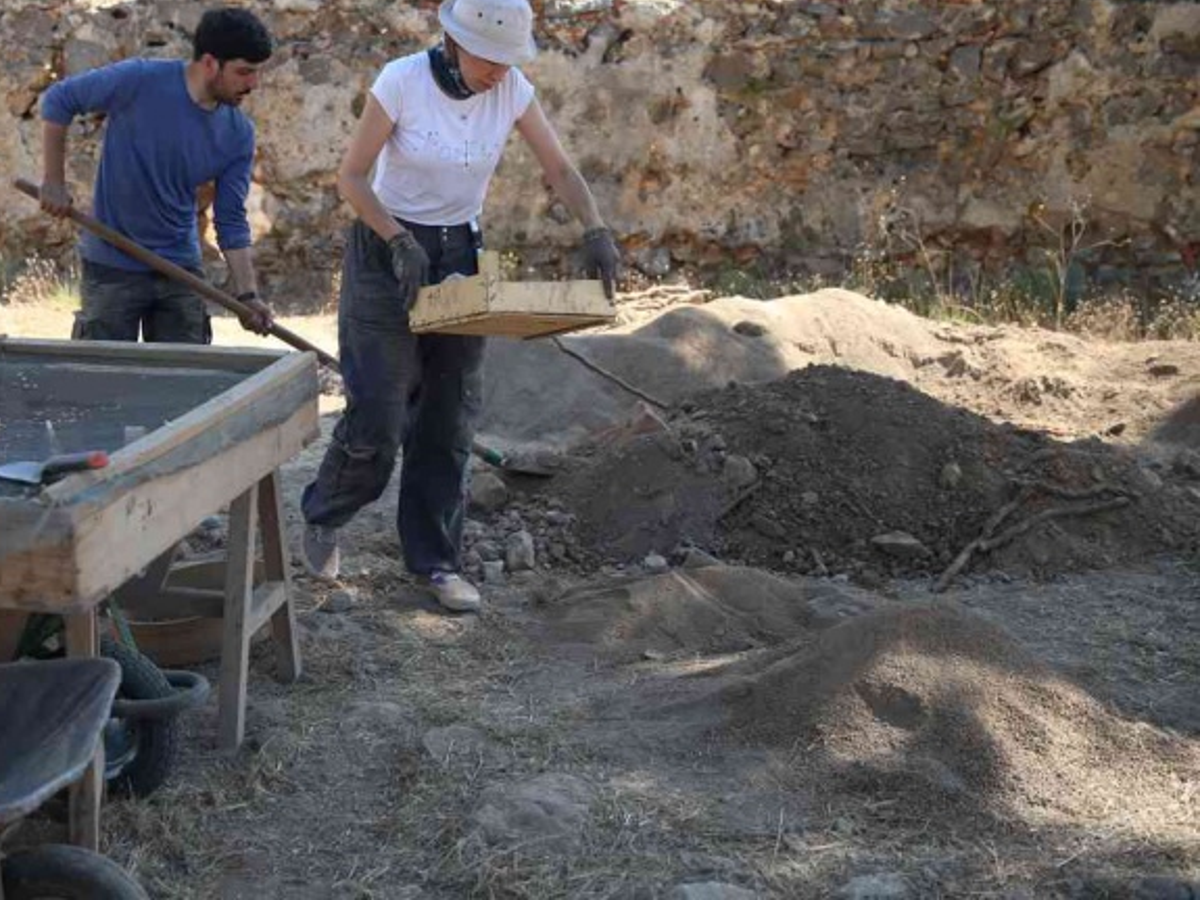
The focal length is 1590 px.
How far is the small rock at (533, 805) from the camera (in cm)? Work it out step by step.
Edge pixels: (473, 813), (593, 803)
Actual size ≈ 25.7 cm
Apparent size = √((593 − 473)² + (813 − 803)²) = 120 px
Distance from the camera = focal length × actual size ÷ apparent size = 1590 × 25.7 ÷ 120 = 340.5 cm
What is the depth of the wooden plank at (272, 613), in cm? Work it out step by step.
Edge pixels: (280, 579), (280, 642)
Actual size ≈ 15.9 cm
Apparent size = 642 − 579 = 63 px
Distance from the camera = focal length × actual size ÷ apparent size = 1590 × 15.9 ÷ 63 = 401.3 cm
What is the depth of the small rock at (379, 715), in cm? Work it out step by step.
Edge pixels: (345, 714), (406, 720)
Actual size ≈ 15.3 cm
Apparent size = √((406 − 345)² + (720 − 714)²) = 61 px
Distance from the camera = focal length × actual size ÷ apparent size = 1590 × 15.3 ÷ 61 = 398.8 cm
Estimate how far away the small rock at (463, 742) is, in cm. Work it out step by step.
Edge pixels: (422, 747), (491, 738)
Actual size ≈ 16.5 cm
Apparent size = √((491 − 422)² + (747 − 738)²) = 70 px
Distance from the camera = focal length × actual size ÷ apparent size = 1590 × 16.5 ÷ 70 = 374.8 cm
